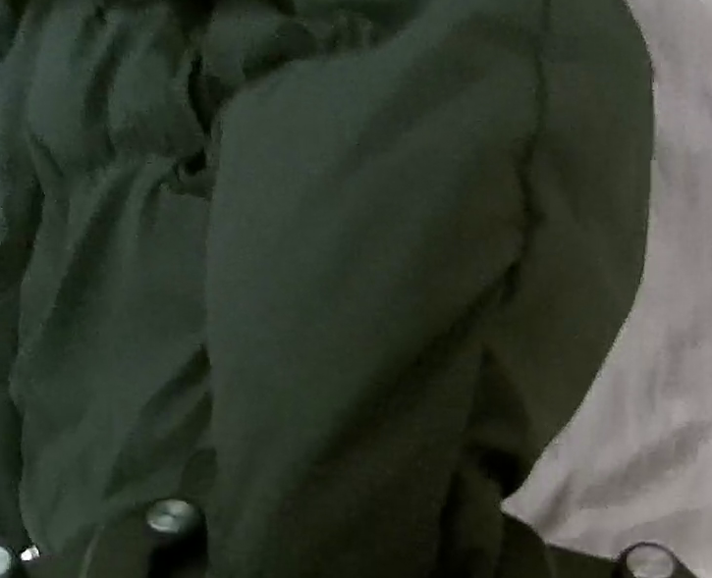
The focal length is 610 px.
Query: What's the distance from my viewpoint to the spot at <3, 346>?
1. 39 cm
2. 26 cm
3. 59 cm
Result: 2. 26 cm
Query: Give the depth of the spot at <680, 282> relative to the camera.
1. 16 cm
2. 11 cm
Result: 1. 16 cm
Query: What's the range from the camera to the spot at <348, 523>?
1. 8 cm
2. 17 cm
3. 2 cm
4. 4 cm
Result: 1. 8 cm
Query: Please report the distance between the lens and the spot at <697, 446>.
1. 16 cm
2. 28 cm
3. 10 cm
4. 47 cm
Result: 1. 16 cm
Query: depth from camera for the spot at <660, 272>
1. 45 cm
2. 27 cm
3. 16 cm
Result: 3. 16 cm
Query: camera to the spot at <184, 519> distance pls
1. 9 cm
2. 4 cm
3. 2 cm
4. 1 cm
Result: 1. 9 cm
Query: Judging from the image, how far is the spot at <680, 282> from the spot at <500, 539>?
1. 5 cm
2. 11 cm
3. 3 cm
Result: 2. 11 cm
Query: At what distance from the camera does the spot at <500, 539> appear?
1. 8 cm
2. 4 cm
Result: 1. 8 cm
